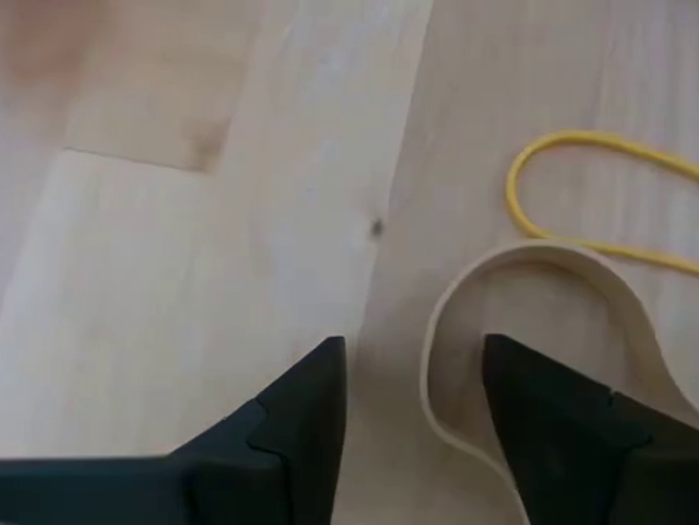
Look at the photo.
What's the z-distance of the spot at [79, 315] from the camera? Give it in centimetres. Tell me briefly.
The depth of the spot at [79, 315] is 12.1 centimetres.
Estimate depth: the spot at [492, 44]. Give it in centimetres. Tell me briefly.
The camera sees the spot at [492, 44] at a depth of 12.4 centimetres.
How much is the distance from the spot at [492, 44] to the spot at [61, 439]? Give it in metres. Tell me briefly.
From the spot at [492, 44] to the spot at [61, 439] it is 0.147 metres.
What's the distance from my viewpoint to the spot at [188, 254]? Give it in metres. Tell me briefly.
Seen from the camera, the spot at [188, 254] lies at a depth of 0.121 metres.
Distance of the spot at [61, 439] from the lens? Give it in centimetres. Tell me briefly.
The distance between the lens and the spot at [61, 439] is 11.5 centimetres.
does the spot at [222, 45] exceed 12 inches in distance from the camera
no
